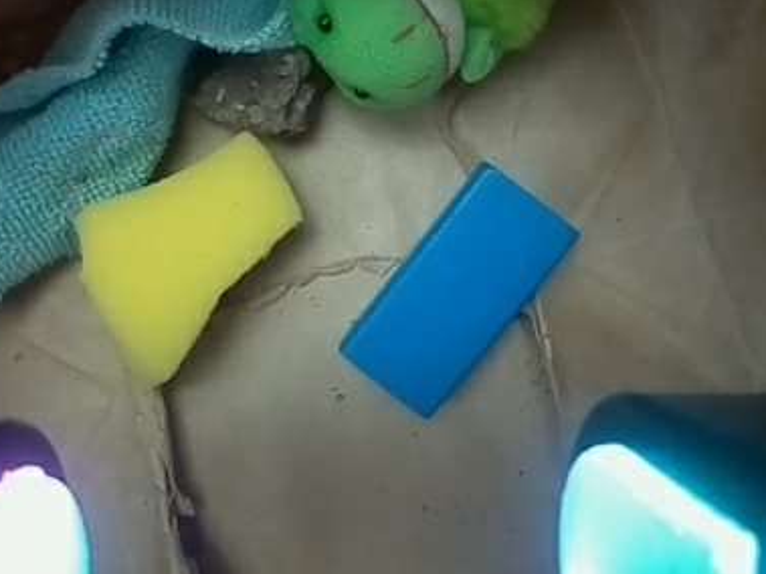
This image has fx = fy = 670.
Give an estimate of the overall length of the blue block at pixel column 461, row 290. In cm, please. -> 6.2 centimeters
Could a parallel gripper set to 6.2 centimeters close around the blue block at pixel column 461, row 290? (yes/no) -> yes
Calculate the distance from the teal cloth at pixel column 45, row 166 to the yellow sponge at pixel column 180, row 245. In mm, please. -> 38 millimeters
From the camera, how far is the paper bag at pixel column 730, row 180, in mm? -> 182 millimeters
